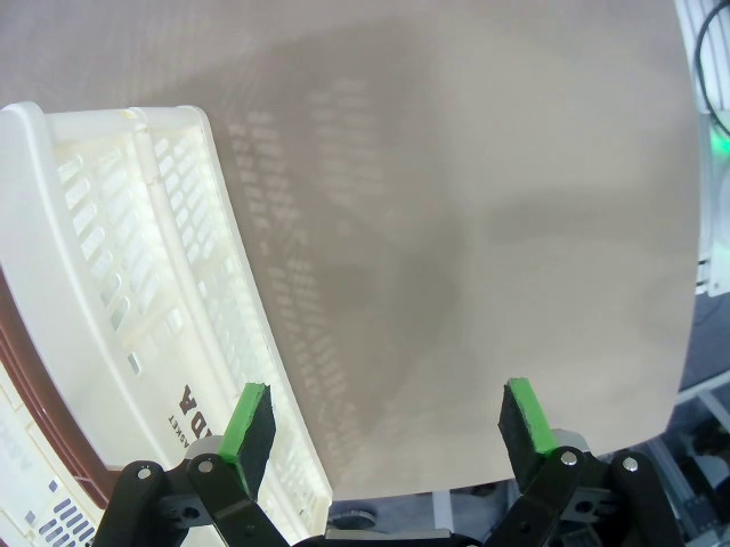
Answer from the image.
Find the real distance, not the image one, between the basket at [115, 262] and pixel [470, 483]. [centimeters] About 36.4 centimeters.
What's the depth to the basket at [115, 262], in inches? About 6.1 inches.
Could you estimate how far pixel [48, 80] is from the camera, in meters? About 0.247 meters.
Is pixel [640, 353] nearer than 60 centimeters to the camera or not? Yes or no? Yes.
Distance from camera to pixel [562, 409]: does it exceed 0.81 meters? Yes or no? No.
